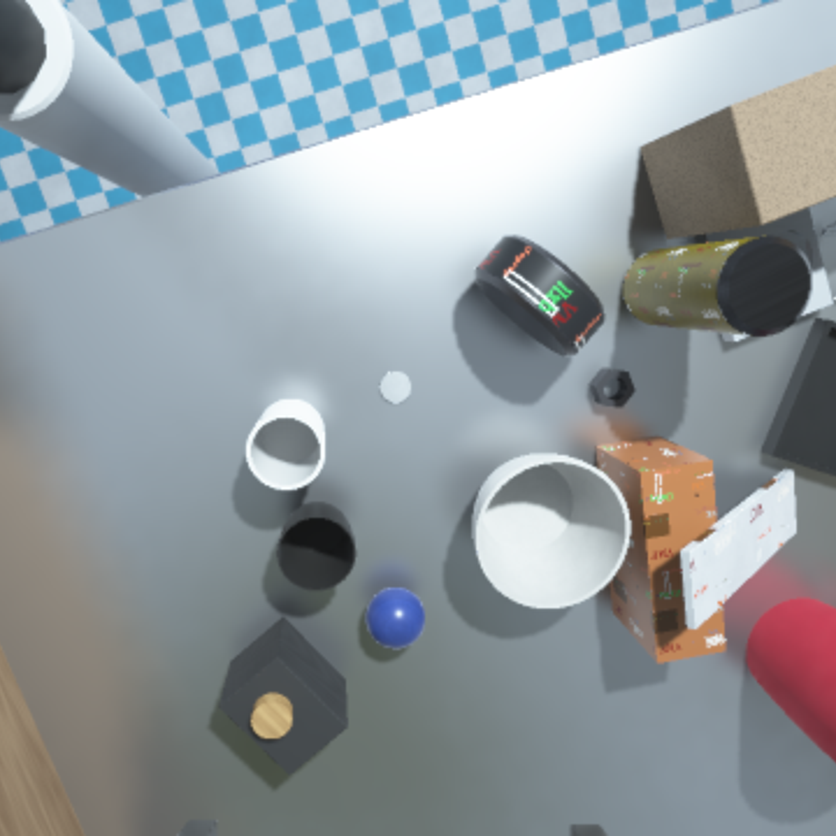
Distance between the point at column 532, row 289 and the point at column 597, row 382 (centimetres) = 12
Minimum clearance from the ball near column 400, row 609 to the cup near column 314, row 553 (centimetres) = 4
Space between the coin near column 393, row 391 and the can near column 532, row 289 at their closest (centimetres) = 8
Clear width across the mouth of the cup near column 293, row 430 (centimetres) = 4
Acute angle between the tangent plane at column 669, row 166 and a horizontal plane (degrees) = 90
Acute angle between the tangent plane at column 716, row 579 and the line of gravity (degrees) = 51
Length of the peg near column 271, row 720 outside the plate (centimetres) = 1
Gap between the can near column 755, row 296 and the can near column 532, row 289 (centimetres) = 3
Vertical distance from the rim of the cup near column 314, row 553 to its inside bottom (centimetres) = 5
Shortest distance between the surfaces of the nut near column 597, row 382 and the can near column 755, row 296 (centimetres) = 4
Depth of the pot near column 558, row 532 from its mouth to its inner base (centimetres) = 6
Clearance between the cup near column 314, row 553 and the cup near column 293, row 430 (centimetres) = 2
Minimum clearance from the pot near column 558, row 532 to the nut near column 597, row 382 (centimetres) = 5
